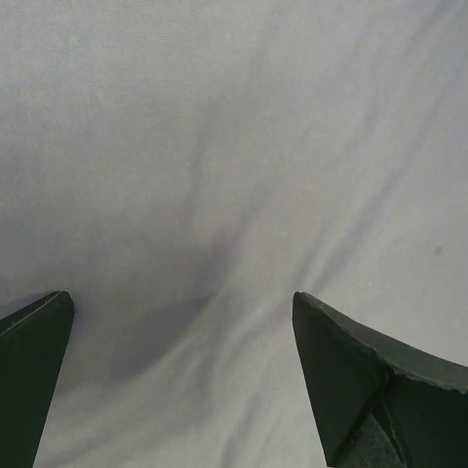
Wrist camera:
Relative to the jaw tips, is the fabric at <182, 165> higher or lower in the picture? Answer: higher
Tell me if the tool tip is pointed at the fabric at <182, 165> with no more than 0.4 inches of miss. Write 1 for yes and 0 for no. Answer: 0
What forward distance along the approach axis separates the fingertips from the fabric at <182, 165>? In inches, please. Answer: 2.1
